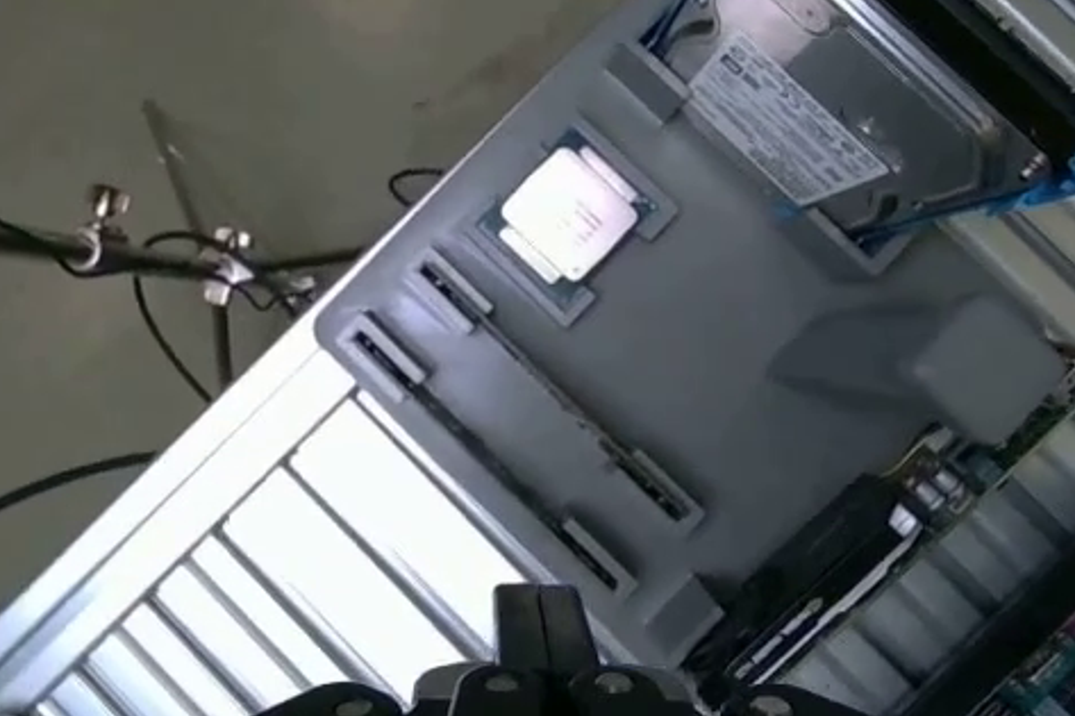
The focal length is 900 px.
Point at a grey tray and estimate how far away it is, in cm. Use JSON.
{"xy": [810, 335], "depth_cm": 34.4}
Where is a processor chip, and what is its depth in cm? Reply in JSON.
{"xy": [571, 214], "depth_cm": 34.8}
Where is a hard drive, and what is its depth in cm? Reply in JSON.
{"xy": [855, 96], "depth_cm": 24.5}
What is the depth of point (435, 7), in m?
1.248
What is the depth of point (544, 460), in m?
0.355
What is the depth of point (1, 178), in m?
1.240
